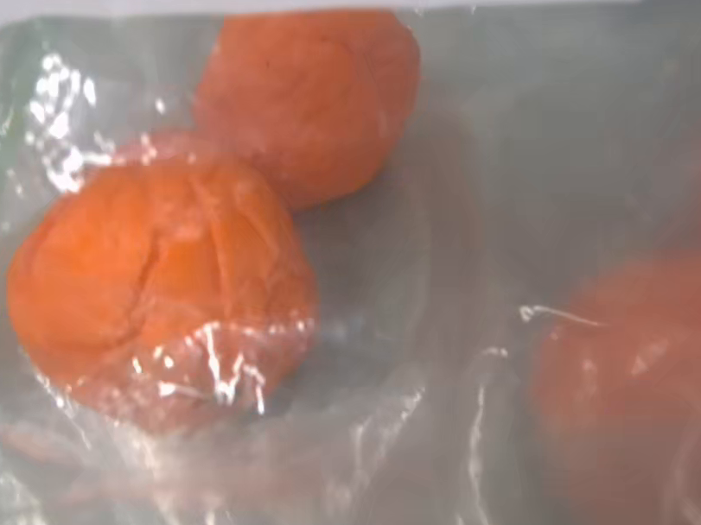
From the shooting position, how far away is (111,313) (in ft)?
0.373

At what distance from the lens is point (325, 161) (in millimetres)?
154

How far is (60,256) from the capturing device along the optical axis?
0.117 m

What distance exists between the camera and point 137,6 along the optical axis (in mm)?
72
